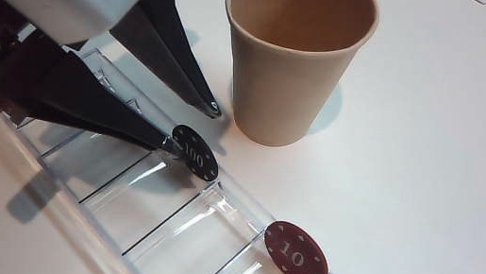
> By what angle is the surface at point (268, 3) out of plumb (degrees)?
About 6°
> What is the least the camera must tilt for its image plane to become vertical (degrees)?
About 56°
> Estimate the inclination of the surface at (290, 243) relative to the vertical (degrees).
About 12°
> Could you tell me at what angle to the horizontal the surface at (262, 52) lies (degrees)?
About 82°
